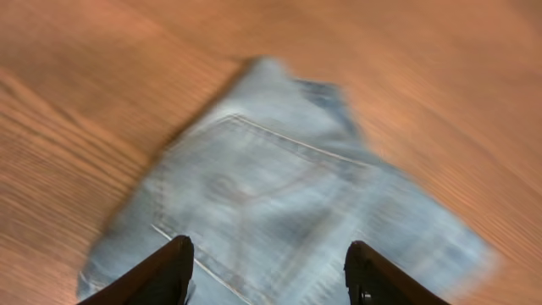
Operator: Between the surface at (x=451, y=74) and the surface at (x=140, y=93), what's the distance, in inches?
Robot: 12.7 inches
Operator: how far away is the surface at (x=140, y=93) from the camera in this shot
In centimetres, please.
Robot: 23.5 centimetres
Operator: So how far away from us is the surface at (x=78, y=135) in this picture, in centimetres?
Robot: 22.6 centimetres
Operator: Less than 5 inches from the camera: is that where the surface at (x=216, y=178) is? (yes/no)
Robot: no
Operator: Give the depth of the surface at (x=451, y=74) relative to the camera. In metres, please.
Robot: 0.302 metres
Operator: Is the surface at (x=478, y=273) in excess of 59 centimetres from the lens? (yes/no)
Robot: no
